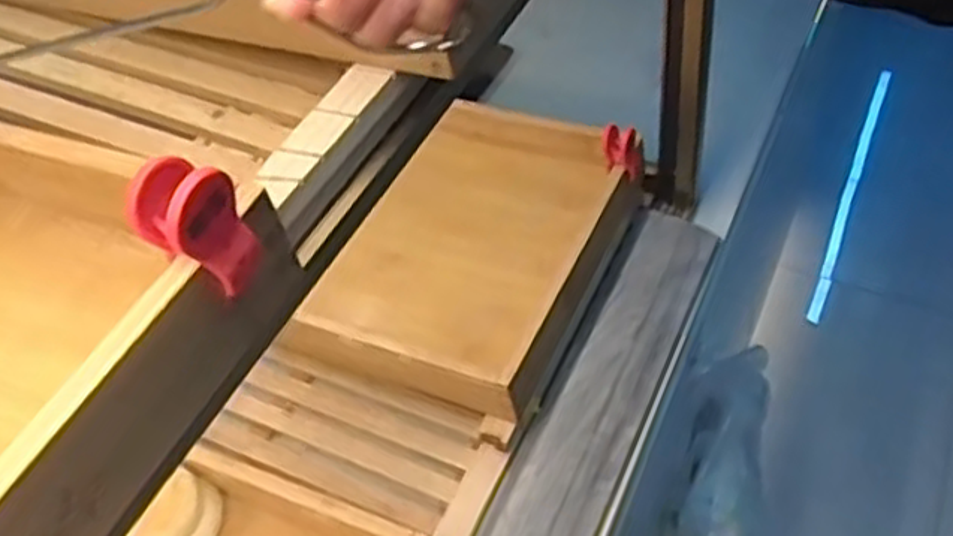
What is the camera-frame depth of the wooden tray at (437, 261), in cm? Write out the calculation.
Edges: (544, 119), (395, 384)
Real size across the view ≈ 28.6 cm
Apparent size = √((544 − 395)² + (384 − 119)²) = 304 px
Focal length ≈ 940 px
Distance from the camera = focal length × real size / apparent size = 940 × 28.6 / 304 = 88.4 cm
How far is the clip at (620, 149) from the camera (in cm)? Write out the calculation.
Edges: (632, 126), (631, 181)
Real size across the view ≈ 5.2 cm
Apparent size = √((632 − 631)² + (181 − 126)²) = 55 px
Distance from the camera = focal length × real size / apparent size = 940 × 5.2 / 55 = 88.9 cm
